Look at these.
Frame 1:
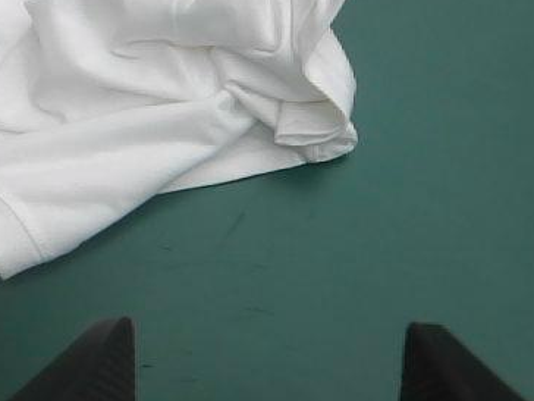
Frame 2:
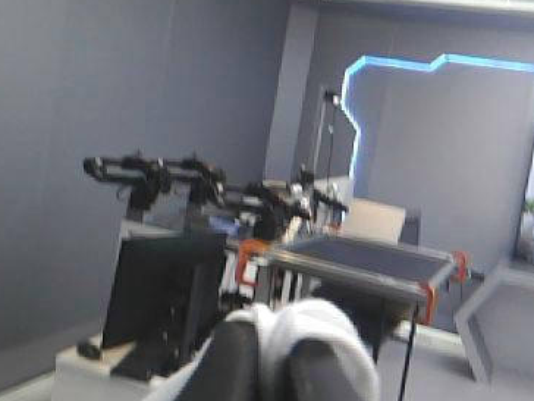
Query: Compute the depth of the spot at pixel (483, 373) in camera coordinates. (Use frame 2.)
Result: 4.835 m
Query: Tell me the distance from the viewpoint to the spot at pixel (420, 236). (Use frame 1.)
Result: 0.370 m
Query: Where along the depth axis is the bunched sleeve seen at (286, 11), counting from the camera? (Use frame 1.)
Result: 0.334 m
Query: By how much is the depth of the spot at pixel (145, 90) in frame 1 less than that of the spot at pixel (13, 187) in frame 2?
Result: 2.749 m
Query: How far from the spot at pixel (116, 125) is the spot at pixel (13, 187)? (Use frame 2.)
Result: 0.794 m
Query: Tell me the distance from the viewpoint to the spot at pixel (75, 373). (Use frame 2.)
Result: 2.436 m
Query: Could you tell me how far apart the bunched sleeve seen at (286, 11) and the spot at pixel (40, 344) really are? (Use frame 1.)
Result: 0.189 m
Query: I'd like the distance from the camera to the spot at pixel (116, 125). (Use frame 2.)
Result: 3.769 m
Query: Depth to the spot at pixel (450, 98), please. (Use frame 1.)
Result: 0.399 m
